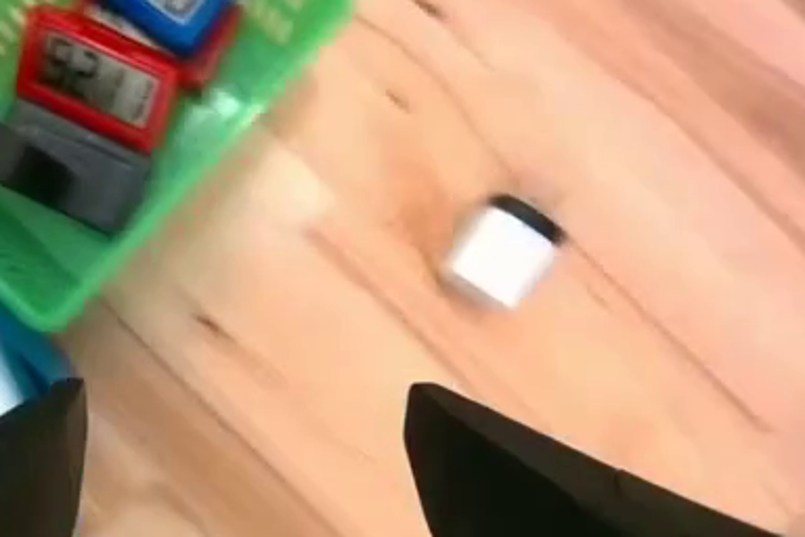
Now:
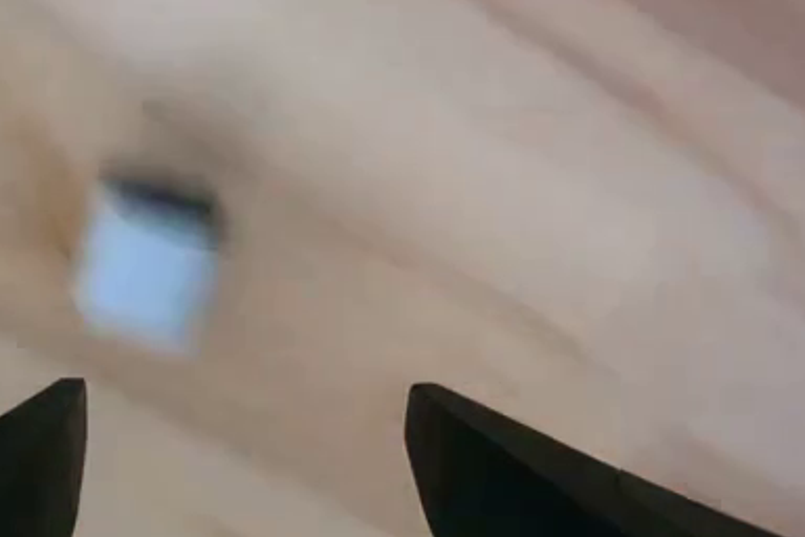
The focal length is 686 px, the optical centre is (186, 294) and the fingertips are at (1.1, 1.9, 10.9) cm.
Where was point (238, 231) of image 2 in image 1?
[564, 256]
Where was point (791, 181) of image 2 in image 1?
out of view
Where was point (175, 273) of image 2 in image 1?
[530, 266]
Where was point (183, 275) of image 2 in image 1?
[533, 271]
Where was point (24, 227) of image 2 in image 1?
[405, 225]
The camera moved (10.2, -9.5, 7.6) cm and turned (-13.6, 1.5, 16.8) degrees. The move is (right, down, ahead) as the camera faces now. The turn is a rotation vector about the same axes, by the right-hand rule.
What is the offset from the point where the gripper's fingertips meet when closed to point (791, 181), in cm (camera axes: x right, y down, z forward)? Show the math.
In image 1: out of view, so can't triangulate
Estimated depth ≈ 17.8 cm
Right of the camera ≈ 15.9 cm
Down from the camera ≈ -3.0 cm
Offset = (right, down, depth) - fingertips = (15.9, -3.0, 17.8) - (1.1, 1.9, 10.9) = (14.8, -4.9, 6.9) cm
Between the fingers? no
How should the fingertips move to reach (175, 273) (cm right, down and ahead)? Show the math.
In image 1: (530, 266)
Lens distortion: small
Without the rotation = (530, 266) rotated by (13.6, -1.5, -16.8) degrees = (479, 0)
Parallax in x = 479 - 175 = 304 px
Pixels from centre = 479 - 186 = 293 px
Depth = (focal length * move right - pixels from centre * move ahead) / parallax = (686 * 10.2 - 293 * 7.6) / 304 = (6997.2 - 2226.8) / 304 = 4770.4 / 304 = 15.7 cm
Right of the camera = (x - centre x) * depth / focal length = (175 - 186) * 15.7 / 686 = -0.3 cm
Down from the camera = (y - centre y) * depth / focal length = (273 - 294) * 15.7 / 686 = -0.5 cm
Offset = (right, down, depth) - fingertips = (-0.3, -0.5, 15.7) - (1.1, 1.9, 10.9) = (-1.4, -2.4, 4.8) cm
Between the fingers? no
